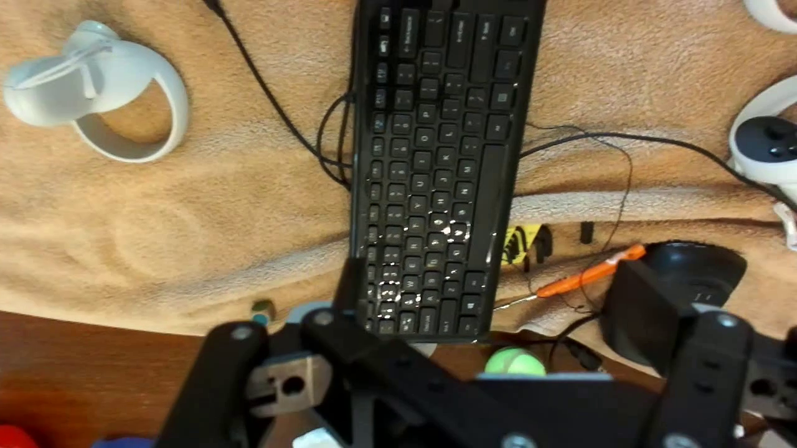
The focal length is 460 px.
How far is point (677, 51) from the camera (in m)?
0.369
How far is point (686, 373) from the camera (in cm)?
8.8
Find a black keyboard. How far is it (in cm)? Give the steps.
Pixel: (444, 69)
Edges: (354, 168), (515, 171)
Size in pixels = √((515 − 354)² + (171 − 168)²) = 161 px
Physical size ≈ 13.4 cm
Distance from the camera = focal length × physical size / size in pixels = 460 × 13.4 / 161 = 38.3 cm
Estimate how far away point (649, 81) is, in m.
0.380
